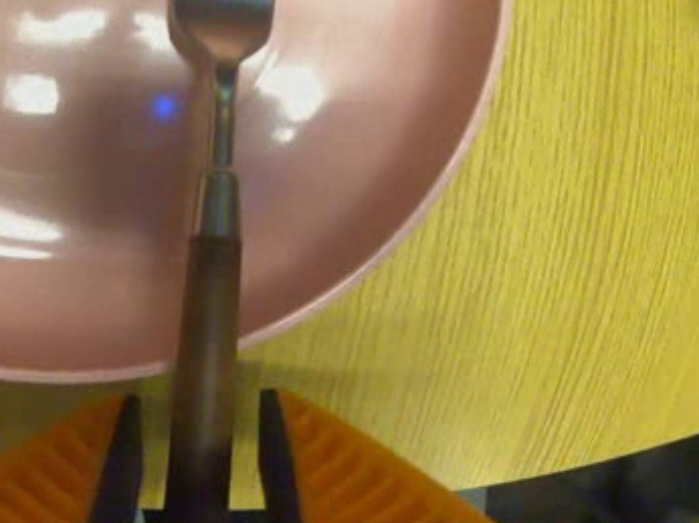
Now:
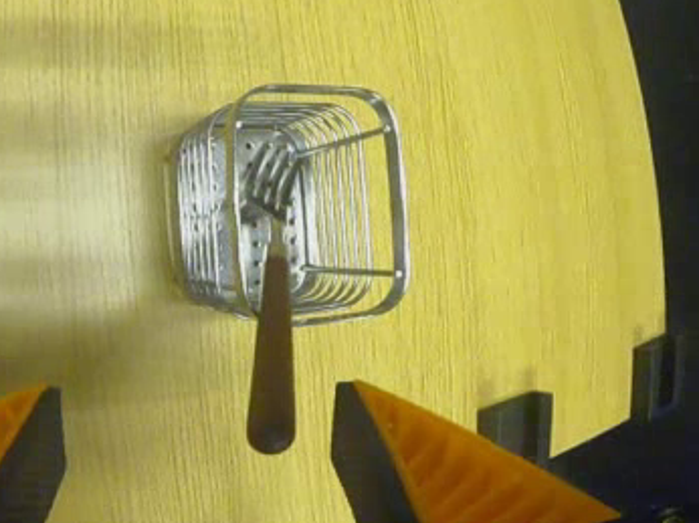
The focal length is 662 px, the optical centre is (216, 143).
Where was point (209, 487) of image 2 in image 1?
[674, 324]
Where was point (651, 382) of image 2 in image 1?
out of view
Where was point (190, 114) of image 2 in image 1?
out of view
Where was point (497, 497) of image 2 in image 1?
on the gripper
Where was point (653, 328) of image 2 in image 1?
out of view
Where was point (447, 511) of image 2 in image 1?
on the gripper
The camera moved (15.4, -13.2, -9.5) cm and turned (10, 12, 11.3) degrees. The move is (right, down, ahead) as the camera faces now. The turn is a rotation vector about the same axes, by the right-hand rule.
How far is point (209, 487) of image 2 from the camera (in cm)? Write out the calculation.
Match in image 1: (674, 324)
Lens distortion: too large to triangulate
Estimated depth ≈ 32.1 cm
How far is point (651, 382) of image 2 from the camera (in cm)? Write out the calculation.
Match in image 1: out of view, so can't triangulate
Estimated depth ≈ 44.5 cm
